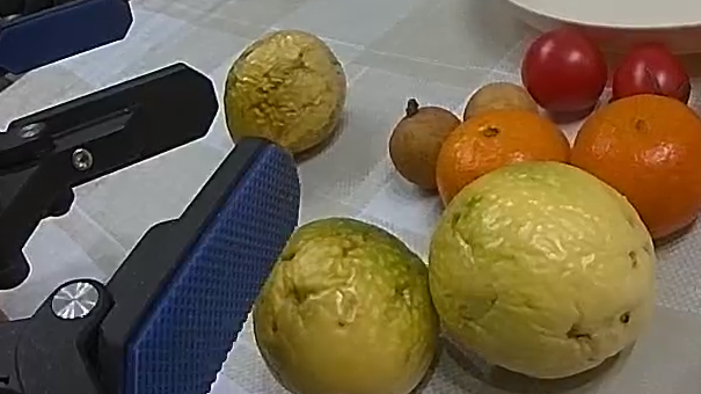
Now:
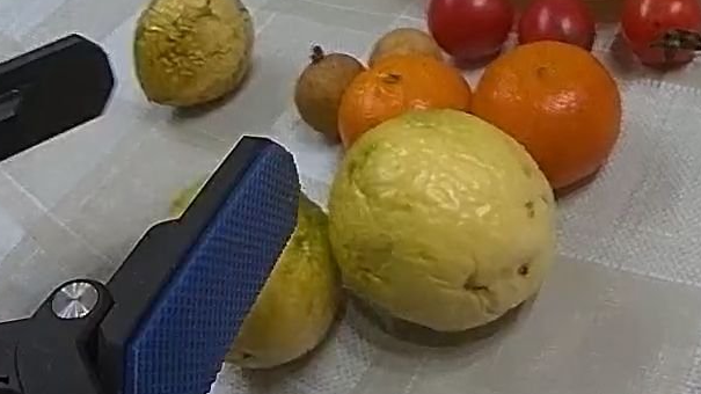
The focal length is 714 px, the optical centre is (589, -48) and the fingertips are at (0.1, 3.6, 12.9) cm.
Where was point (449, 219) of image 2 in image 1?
[554, 269]
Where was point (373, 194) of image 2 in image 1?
[478, 244]
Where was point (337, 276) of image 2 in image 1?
[436, 325]
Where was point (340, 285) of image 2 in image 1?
[437, 334]
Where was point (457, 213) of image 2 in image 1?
[562, 263]
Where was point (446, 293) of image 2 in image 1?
[549, 342]
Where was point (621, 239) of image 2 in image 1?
out of view
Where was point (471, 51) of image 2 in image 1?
[566, 105]
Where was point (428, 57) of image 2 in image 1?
[524, 111]
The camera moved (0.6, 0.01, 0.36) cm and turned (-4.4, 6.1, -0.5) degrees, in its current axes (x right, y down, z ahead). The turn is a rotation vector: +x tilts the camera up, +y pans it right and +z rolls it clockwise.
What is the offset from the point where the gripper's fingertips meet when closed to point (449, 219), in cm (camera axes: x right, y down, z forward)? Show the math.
In image 1: (554, 269)
Lens distortion: too large to triangulate
Estimated depth ≈ 13.5 cm
Right of the camera ≈ -2.8 cm
Down from the camera ≈ 5.4 cm
From the fingertips = (right, down, depth) − fingertips = (-2.8, 5.4, 13.5) − (0.1, 3.6, 12.9) = (-2.9, 1.8, 0.6) cm
Between the fingers? no
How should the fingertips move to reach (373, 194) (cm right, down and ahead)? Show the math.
In image 1: (478, 244)
Lens distortion: too large to triangulate
Estimated depth ≈ 13.8 cm
Right of the camera ≈ -4.5 cm
Down from the camera ≈ 5.0 cm
From the fingertips = (right, down, depth) − fingertips = (-4.5, 5.0, 13.8) − (0.1, 3.6, 12.9) = (-4.6, 1.4, 0.9) cm
Between the fingers? maybe
